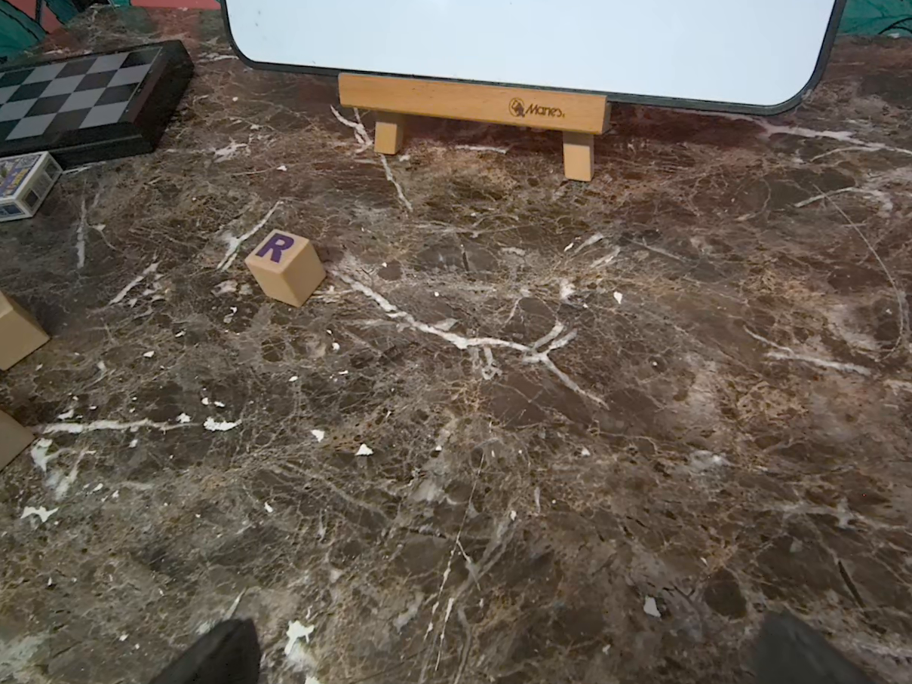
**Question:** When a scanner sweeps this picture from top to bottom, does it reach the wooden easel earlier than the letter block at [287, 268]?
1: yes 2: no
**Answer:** 1: yes

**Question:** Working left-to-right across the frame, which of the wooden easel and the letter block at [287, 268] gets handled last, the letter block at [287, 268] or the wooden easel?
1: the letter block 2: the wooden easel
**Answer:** 2: the wooden easel

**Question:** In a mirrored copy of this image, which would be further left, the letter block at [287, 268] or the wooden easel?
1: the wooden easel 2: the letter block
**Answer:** 1: the wooden easel

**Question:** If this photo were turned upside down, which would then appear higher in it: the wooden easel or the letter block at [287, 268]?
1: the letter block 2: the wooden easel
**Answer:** 1: the letter block

